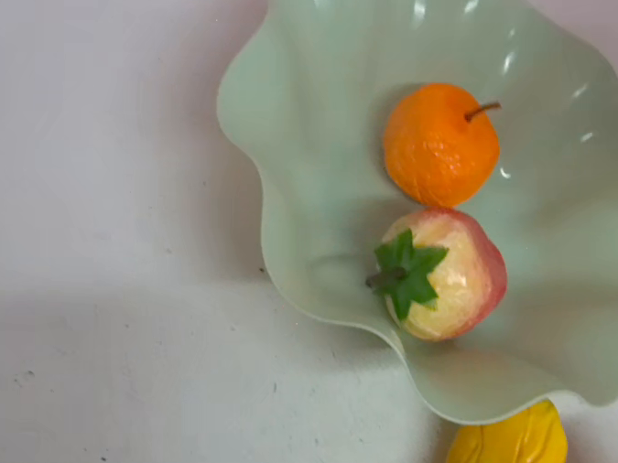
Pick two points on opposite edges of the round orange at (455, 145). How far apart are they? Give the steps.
Real span ≈ 5.8 cm
Endpoints: (384, 145), (498, 145)
Span in the image = 498 − 384 = 114 px
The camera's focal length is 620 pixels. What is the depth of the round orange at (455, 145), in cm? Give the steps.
Depth = focal length × real span / span in the image = 620 × 5.8 / 114 = 31.5 cm
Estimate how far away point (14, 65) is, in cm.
30.1
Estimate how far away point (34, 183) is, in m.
0.28
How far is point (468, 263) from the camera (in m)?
0.27
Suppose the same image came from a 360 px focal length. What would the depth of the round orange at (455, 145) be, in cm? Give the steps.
Depth = focal length × real span / span in the image = 360 × 5.8 / 114 = 18.3 cm
